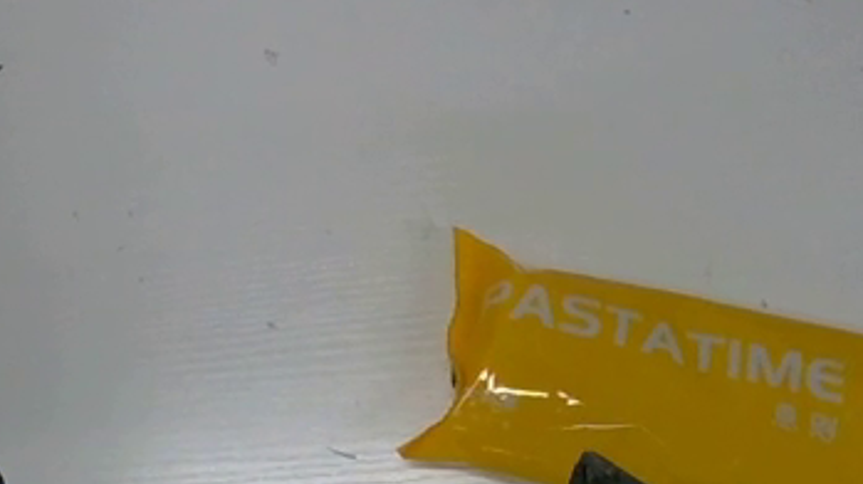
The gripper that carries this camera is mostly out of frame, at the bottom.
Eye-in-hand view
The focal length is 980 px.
Laterally, the yellow spaghetti packet @ <748, 416> lies away from the gripper tips by 0.148 metres right.
